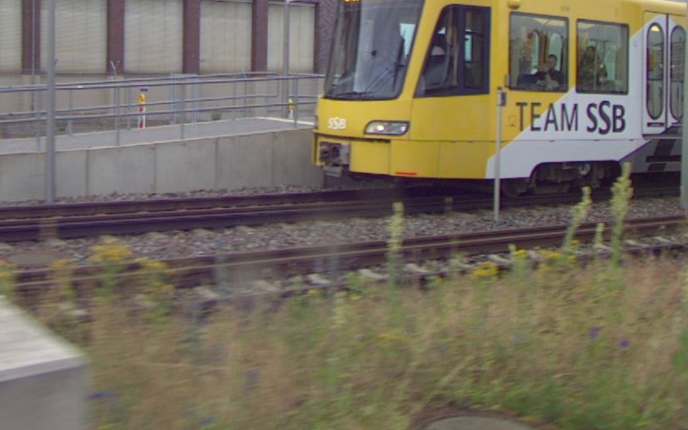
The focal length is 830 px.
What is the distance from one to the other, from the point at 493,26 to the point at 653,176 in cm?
676

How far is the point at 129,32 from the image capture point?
37.2m

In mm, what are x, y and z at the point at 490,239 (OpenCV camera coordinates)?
(1649, 239, 10331)

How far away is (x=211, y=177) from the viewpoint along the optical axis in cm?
1412

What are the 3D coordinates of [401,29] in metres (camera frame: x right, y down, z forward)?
(0.98, -3.10, 14.69)

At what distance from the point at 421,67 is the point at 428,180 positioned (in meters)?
3.49

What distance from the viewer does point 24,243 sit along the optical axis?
8.42m

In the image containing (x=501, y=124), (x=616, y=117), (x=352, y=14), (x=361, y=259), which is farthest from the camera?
(x=616, y=117)

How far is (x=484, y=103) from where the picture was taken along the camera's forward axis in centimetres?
1317

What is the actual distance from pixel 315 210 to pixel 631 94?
689 centimetres

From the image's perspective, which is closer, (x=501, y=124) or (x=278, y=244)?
(x=278, y=244)

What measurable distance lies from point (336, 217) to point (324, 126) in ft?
6.32

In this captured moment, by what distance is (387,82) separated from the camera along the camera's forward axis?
12.6 m

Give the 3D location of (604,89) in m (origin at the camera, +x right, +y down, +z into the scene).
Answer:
(4.34, -2.10, 15.16)

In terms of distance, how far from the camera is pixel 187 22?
38.8 metres

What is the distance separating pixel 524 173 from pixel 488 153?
1.43m

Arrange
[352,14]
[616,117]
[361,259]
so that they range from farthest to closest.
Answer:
[616,117]
[352,14]
[361,259]

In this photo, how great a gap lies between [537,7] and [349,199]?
439 centimetres

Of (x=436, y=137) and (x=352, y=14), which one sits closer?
(x=436, y=137)

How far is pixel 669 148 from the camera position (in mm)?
17412

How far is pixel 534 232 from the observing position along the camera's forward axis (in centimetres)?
1098

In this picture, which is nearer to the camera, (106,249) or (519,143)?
(106,249)

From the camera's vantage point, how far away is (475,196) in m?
14.1
